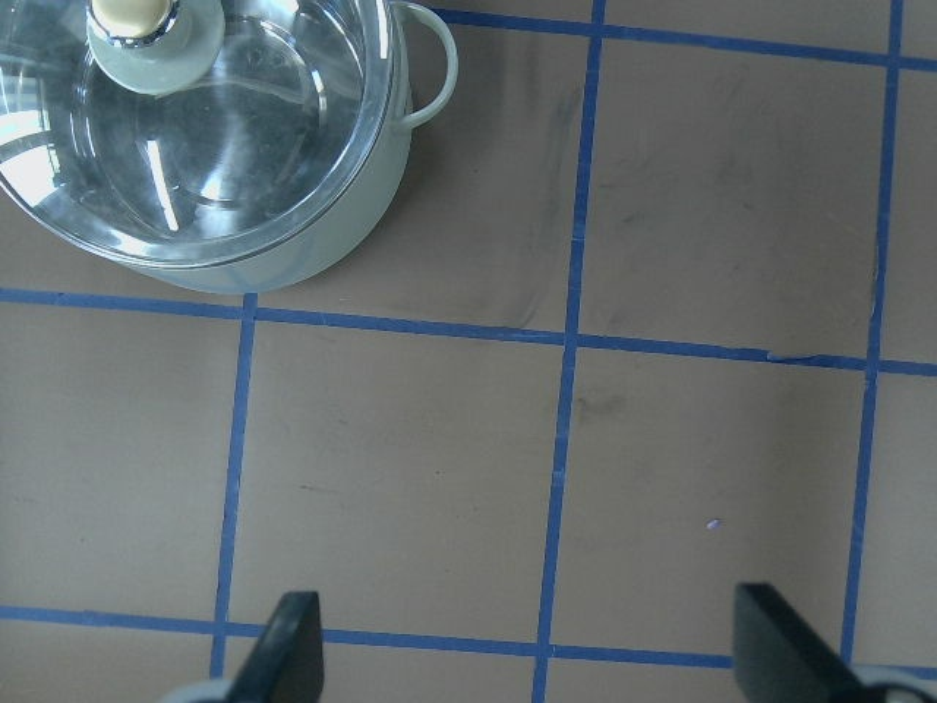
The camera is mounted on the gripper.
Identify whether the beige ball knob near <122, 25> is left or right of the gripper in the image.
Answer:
Left
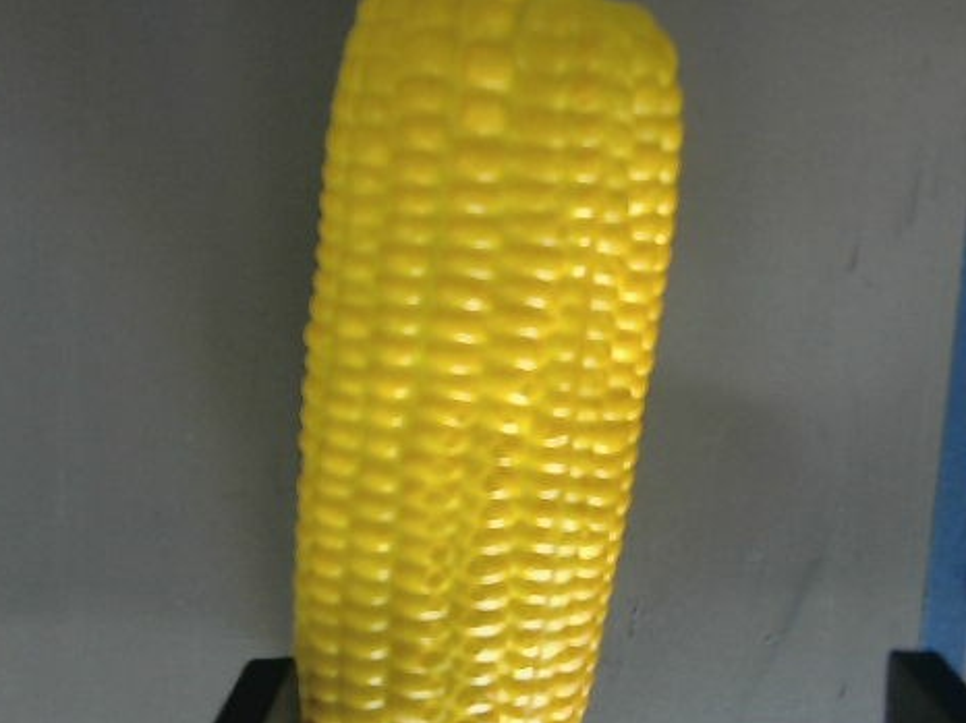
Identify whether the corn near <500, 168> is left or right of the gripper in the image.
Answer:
Left
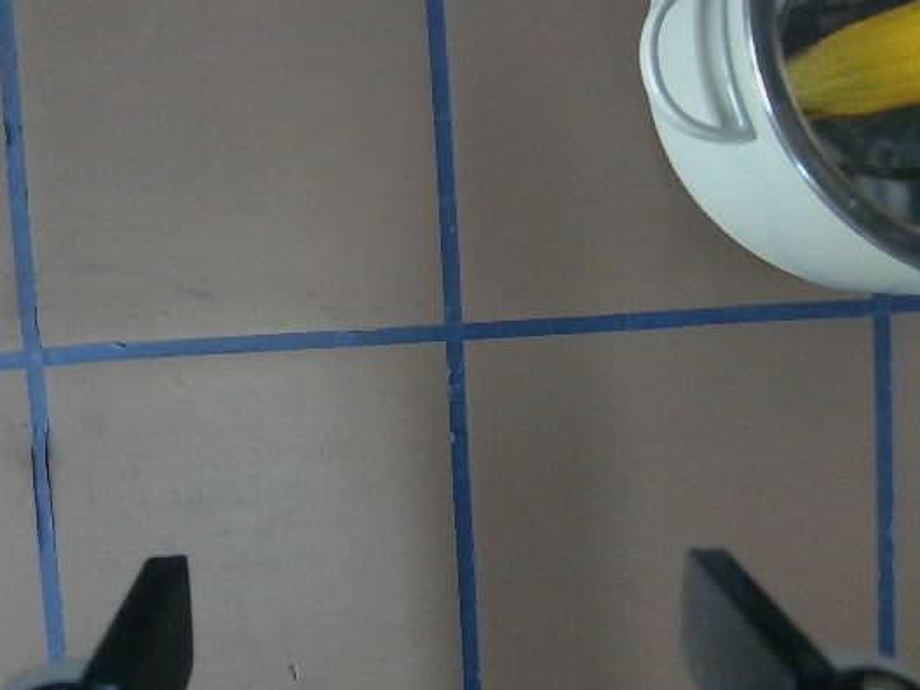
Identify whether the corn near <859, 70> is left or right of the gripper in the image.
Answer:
Right
